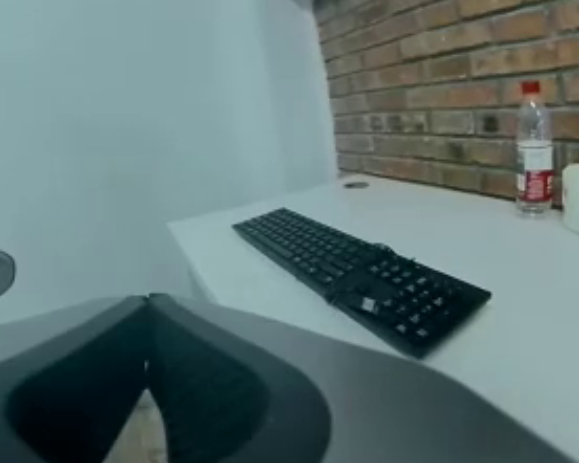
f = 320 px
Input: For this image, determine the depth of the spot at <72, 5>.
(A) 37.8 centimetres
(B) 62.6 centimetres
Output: B
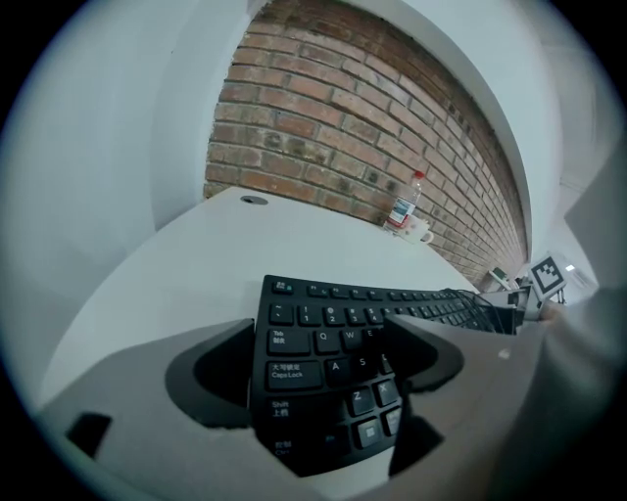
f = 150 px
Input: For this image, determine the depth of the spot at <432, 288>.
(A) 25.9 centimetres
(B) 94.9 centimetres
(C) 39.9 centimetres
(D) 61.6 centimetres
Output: A
